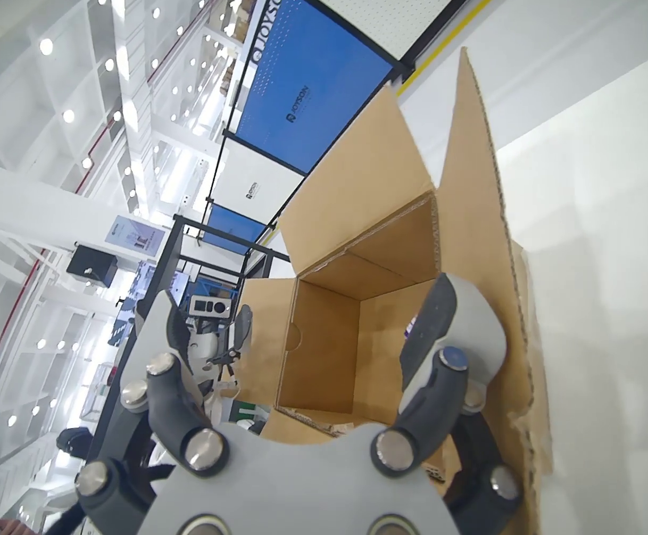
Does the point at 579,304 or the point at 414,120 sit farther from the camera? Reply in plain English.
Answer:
The point at 414,120 sits farther back.
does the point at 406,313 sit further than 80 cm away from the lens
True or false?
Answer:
false
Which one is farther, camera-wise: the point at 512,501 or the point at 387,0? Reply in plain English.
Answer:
The more distant is the point at 387,0.
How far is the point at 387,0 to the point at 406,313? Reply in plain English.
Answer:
Around 220.2 cm.
